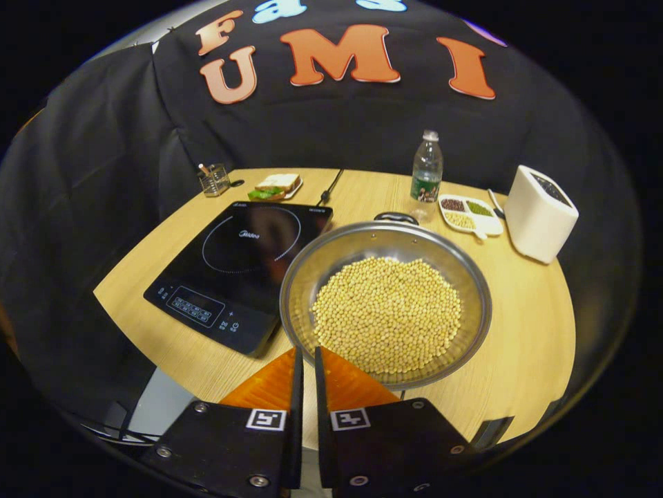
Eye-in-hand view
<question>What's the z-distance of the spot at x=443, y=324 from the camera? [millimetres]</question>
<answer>about 248mm</answer>
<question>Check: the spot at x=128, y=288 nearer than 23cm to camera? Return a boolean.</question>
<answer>false</answer>
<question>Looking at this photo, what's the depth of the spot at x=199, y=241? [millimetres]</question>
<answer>about 386mm</answer>
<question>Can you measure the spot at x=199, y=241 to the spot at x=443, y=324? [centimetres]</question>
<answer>about 45.4cm</answer>
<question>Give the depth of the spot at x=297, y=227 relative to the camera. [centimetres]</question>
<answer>about 39.6cm</answer>
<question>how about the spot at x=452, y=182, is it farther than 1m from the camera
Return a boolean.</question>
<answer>false</answer>
